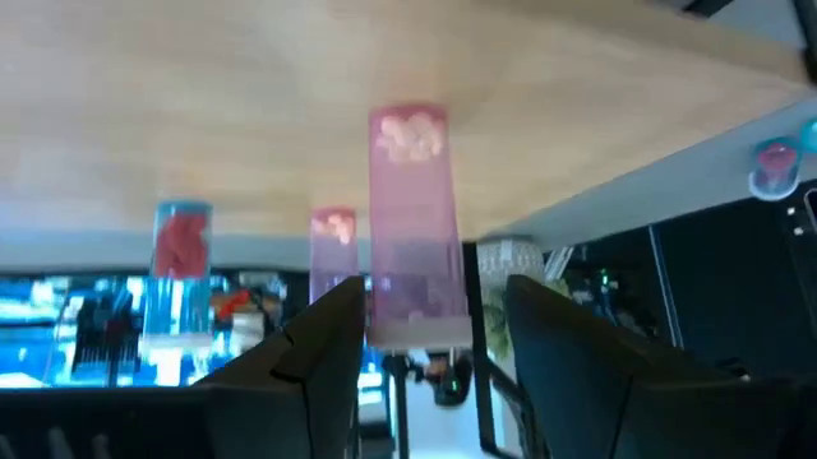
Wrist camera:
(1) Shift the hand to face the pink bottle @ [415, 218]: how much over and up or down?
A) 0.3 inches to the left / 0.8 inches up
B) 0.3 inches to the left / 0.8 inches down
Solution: A) 0.3 inches to the left / 0.8 inches up
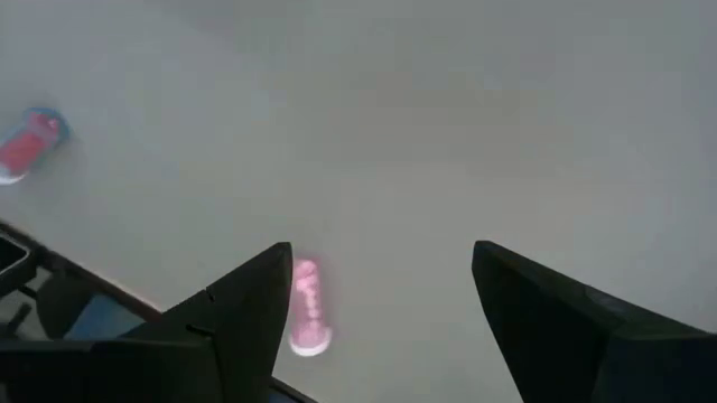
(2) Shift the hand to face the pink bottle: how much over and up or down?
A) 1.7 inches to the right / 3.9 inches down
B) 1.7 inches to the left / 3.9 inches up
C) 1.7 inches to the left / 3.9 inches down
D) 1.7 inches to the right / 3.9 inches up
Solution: C) 1.7 inches to the left / 3.9 inches down
